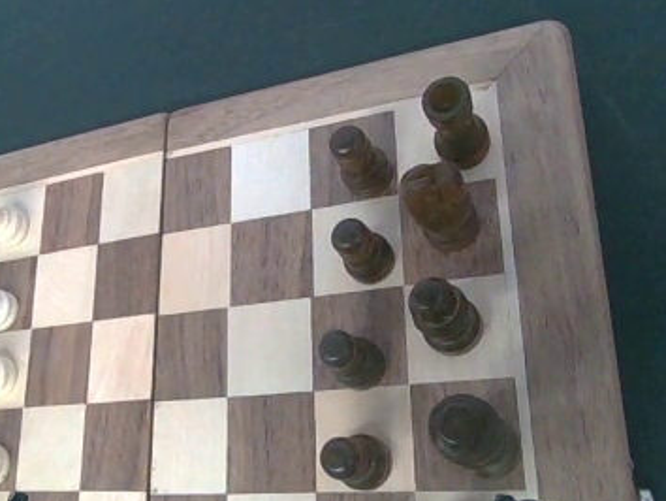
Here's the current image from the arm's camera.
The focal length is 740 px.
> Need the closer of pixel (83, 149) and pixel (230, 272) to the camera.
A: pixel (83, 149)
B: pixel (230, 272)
B
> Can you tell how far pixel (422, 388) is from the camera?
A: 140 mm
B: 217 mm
B
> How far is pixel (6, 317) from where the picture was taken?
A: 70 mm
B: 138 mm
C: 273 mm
C
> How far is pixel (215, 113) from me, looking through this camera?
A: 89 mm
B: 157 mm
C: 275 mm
C
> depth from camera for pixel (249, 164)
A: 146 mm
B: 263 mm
B
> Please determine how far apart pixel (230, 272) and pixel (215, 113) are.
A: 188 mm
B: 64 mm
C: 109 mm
B
